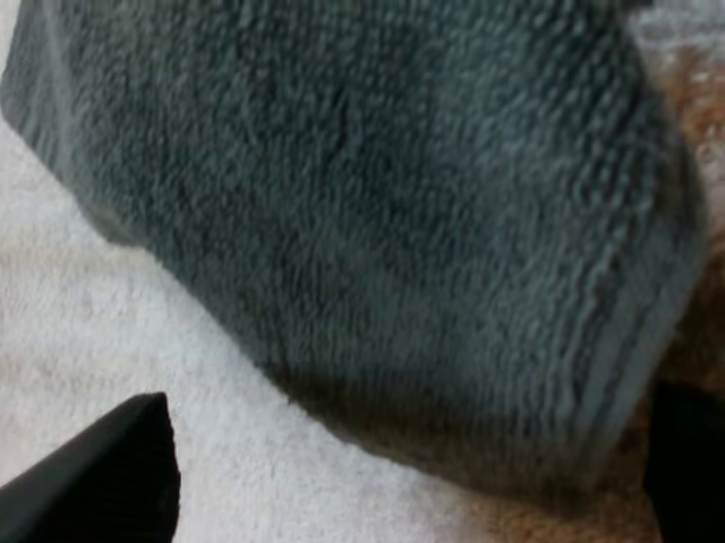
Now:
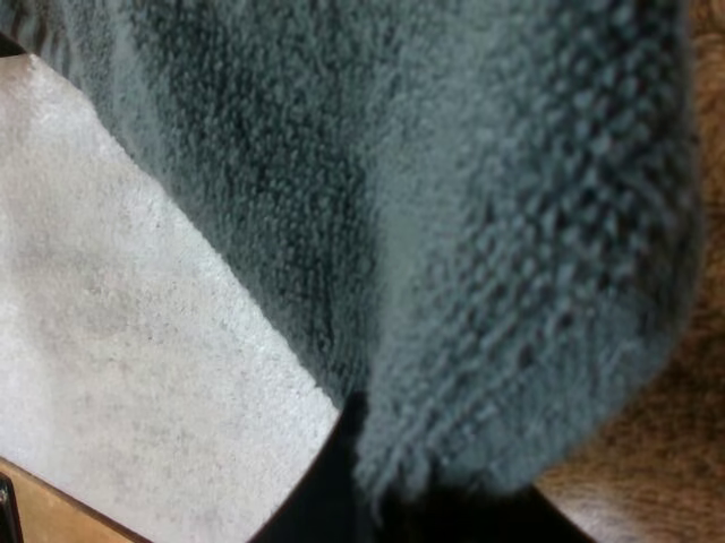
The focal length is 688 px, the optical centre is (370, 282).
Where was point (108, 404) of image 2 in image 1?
hidden
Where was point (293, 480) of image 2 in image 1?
out of view
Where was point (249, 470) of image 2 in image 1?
out of view
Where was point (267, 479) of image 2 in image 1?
out of view
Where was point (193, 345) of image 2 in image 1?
hidden
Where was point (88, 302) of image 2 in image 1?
[37, 384]
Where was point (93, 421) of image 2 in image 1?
hidden
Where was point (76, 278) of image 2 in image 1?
[27, 359]
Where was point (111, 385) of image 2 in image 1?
hidden
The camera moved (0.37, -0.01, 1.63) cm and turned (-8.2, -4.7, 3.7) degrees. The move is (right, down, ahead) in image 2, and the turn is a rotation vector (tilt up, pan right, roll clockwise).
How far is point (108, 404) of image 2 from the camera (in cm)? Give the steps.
In image 1: hidden, so can't triangulate
Estimated depth ≈ 28.0 cm
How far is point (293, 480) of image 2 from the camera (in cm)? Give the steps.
In image 1: out of view, so can't triangulate
Estimated depth ≈ 20.4 cm
